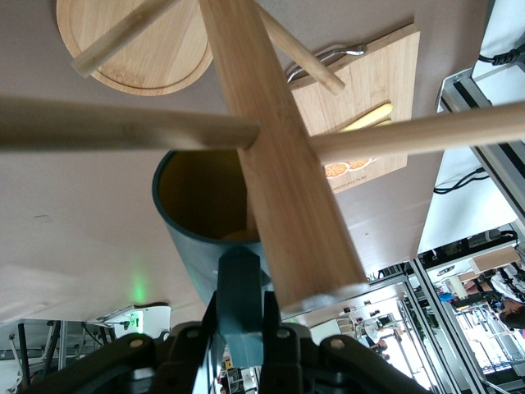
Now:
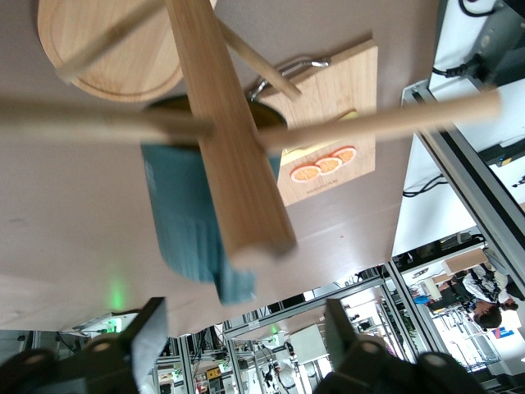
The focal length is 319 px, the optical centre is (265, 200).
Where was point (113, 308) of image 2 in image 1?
[135, 301]
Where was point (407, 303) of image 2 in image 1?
[431, 300]
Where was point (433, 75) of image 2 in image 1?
[478, 62]
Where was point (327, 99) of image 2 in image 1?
[361, 91]
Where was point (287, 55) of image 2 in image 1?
[319, 43]
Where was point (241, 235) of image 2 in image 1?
[300, 278]
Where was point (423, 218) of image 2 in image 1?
[453, 215]
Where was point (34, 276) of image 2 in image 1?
[59, 270]
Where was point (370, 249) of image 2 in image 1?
[395, 247]
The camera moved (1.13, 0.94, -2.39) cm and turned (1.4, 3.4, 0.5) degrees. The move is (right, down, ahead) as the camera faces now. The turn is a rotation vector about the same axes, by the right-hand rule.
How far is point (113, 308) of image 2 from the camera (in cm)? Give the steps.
In image 1: (135, 301)
Lens distortion: small
With the camera's turn undone = (135, 301) rotated by (-1.4, -3.4, -0.5) degrees = (112, 314)
Shift in y = 314 − 308 = 6 px, too small to triangulate
Estimated depth ≈ 99.9 cm
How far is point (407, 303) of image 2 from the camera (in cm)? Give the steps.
In image 1: (431, 300)
Lens distortion: small
With the camera's turn undone = (431, 300) rotated by (-1.4, -3.4, -0.5) degrees = (410, 304)
Shift in x = 410 − 407 = 3 px, too small to triangulate
Estimated depth ≈ 154.8 cm
